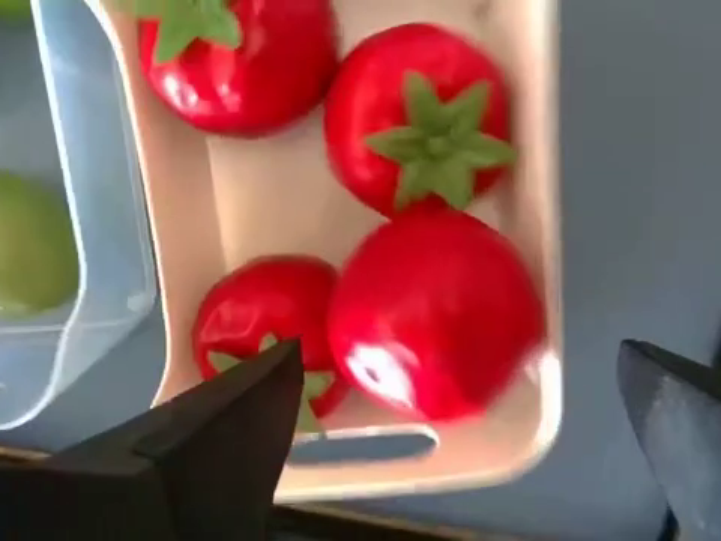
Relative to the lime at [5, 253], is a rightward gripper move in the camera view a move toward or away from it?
away from
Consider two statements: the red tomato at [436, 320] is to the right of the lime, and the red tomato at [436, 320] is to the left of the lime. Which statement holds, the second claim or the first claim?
the first claim
